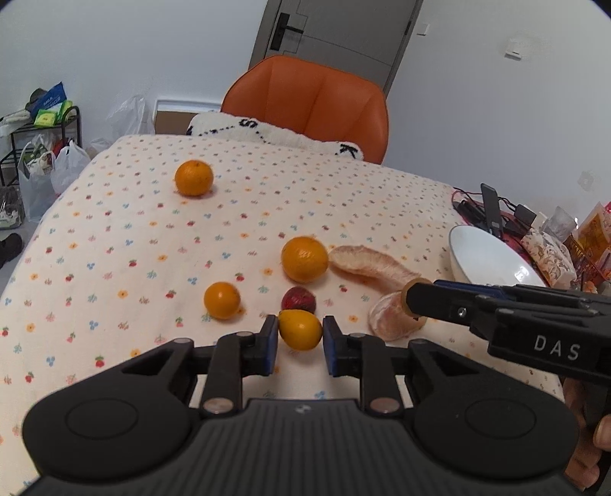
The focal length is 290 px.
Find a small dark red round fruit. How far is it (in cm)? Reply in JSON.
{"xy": [299, 299], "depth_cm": 19.9}
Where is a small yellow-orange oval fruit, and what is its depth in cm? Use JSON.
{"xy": [300, 330], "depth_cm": 14.7}
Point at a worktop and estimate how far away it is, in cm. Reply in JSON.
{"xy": [114, 237], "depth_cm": 21.1}
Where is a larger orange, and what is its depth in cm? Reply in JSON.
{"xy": [304, 258], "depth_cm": 21.9}
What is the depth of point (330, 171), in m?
0.44
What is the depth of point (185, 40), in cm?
109.6
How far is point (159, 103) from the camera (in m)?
1.29
